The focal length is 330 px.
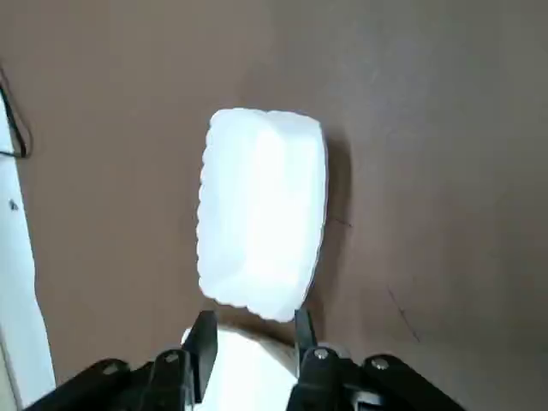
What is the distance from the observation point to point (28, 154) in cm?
37.3

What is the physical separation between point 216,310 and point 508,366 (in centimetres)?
20.8

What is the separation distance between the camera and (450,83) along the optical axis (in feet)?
0.622

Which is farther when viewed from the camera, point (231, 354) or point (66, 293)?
point (66, 293)

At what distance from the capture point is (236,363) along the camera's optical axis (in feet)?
0.820

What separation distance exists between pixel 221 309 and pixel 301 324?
0.163 metres

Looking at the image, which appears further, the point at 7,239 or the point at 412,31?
the point at 7,239

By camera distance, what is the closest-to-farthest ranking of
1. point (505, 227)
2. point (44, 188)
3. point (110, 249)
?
point (505, 227) < point (110, 249) < point (44, 188)

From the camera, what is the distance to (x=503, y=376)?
19.7cm

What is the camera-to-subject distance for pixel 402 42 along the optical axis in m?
0.198

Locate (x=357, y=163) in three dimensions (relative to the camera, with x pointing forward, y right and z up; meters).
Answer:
(0.218, 0.054, 0.029)

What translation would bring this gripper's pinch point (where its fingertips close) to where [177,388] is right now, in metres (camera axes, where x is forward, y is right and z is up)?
(-0.070, -0.017, 0.007)

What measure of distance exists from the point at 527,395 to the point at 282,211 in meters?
0.179

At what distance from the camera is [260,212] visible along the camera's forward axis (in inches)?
8.69

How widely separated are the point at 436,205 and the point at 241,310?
168mm

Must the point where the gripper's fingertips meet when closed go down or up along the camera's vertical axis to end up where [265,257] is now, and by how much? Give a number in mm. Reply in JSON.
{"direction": "up", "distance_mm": 21}

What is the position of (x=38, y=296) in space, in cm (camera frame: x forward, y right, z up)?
(40.0, -28.8, -10.9)

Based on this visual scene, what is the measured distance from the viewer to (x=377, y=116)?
20.9 centimetres

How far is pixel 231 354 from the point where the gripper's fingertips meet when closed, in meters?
0.113

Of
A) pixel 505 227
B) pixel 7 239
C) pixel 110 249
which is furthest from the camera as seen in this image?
pixel 7 239

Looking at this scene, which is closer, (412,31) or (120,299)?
(412,31)

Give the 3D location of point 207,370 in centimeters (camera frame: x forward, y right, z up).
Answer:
(13.1, -2.7, -6.5)

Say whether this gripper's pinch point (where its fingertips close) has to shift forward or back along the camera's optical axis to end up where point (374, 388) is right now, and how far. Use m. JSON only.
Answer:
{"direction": "back", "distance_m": 0.060}

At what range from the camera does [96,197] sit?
0.331 m

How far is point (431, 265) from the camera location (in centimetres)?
20.7

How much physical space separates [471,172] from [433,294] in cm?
7.9

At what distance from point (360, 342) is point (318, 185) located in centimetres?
12.0
